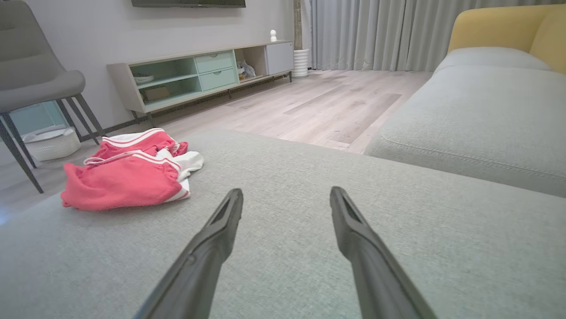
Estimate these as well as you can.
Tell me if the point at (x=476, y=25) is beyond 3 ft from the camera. Yes.
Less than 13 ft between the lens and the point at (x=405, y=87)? Yes.
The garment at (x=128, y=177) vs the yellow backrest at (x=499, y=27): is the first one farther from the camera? No.
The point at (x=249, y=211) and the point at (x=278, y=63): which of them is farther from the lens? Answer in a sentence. Of the point at (x=249, y=211) and the point at (x=278, y=63), the one farther from the camera is the point at (x=278, y=63).
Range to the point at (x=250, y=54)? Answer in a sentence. The scene depth at the point at (x=250, y=54) is 8.6 ft.
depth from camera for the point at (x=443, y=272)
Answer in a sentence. Along the camera's viewing axis, the point at (x=443, y=272) is 0.5 ft out.
